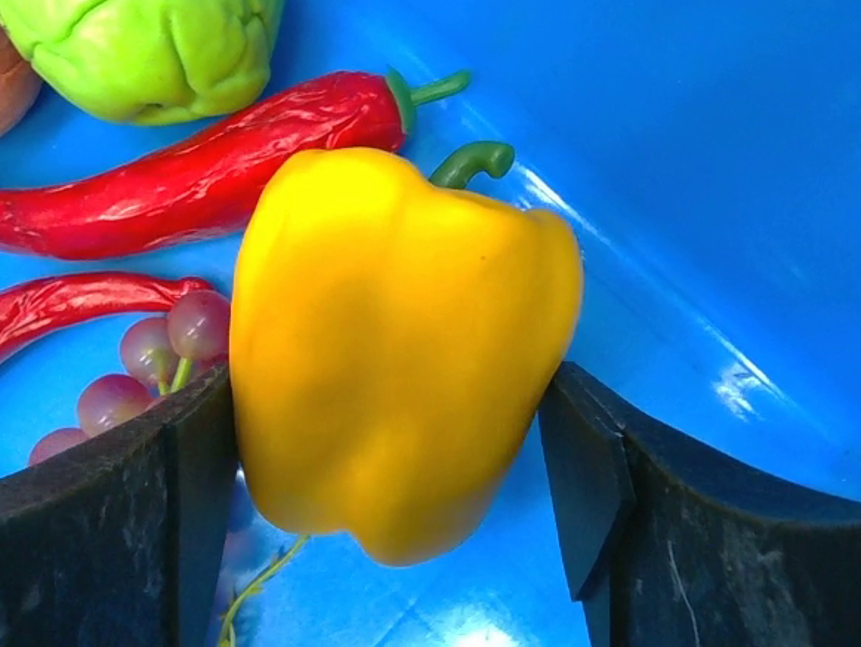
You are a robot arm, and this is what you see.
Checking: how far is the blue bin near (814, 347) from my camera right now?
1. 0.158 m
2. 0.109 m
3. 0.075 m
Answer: 1
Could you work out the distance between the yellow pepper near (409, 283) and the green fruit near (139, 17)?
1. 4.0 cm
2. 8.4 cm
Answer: 2
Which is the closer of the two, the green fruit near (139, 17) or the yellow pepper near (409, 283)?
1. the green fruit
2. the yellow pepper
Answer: 2
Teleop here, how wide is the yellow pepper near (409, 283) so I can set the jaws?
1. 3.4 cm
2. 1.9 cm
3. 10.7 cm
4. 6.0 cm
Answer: 4
